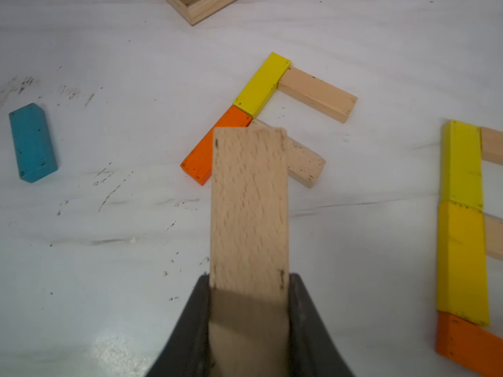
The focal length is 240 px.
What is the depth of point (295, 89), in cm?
28.4
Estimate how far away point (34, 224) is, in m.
0.237
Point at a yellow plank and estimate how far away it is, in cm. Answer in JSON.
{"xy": [461, 250], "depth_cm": 20.7}
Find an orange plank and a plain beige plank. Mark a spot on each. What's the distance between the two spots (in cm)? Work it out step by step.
Orange plank: at (197, 164), depth: about 24.6 cm
Plain beige plank: at (248, 325), depth: about 7.6 cm
Difference in the image plane: about 6.9 cm
Depth difference = 24.6 - 7.6 = 17.0 cm
Straight-line distance = sqrt(difference in the image plane^2 + depth difference^2) = sqrt(6.9^2 + 17.0^2) = 18.3 cm
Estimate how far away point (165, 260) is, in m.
0.221
